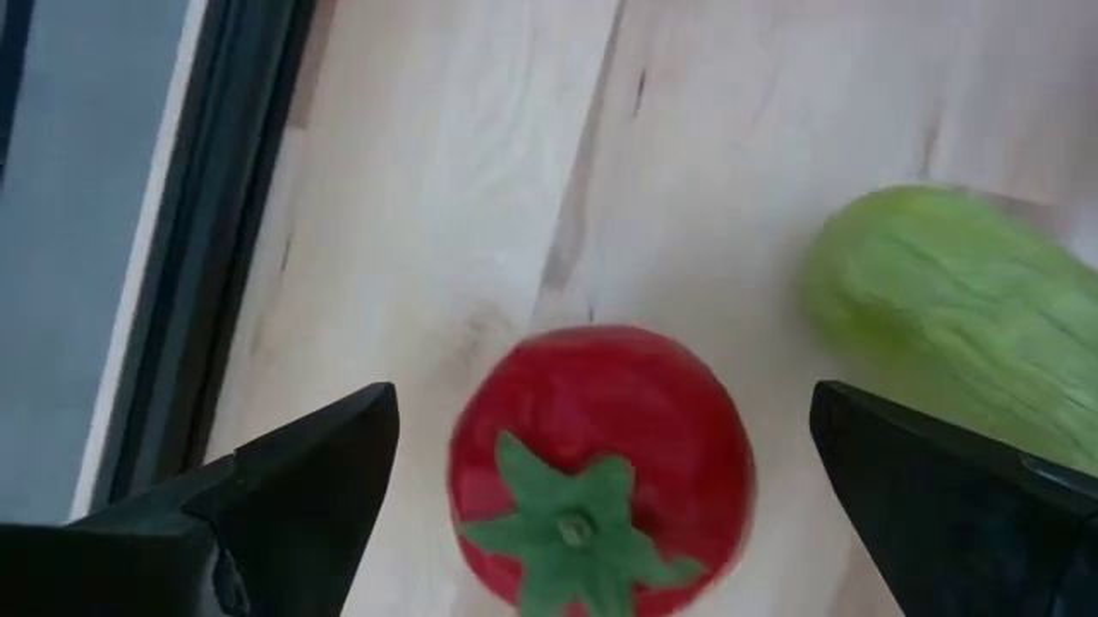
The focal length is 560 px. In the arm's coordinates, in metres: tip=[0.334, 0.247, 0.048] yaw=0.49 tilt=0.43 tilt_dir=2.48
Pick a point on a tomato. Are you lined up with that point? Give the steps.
Tomato: at (597, 467)
Spot straight below the gripper: (605, 411)
Offset right in the picture ≈ -0.001 m
Offset up in the picture ≈ -0.010 m
Picture right, in the arm's axes = (cos(yaw), sin(yaw)) = (cos(0.49), sin(0.49)) = (0.882, 0.471)
Picture up, in the arm's axes = (-sin(yaw), cos(yaw)) = (-0.471, 0.882)
Move = offset right × picture right + offset up × picture up = -0.001 × (0.882, 0.471) + (-0.010) × (-0.471, 0.882) = (0.004, -0.009) m
Target = tip + move = (0.334, 0.247) + (0.004, -0.009) = (0.338, 0.238) m
Distance to move = √(0.004² + (-0.009)²) = 0.010 m
Lined up (within 0.02 m)? 0.010 < 0.02, so yes
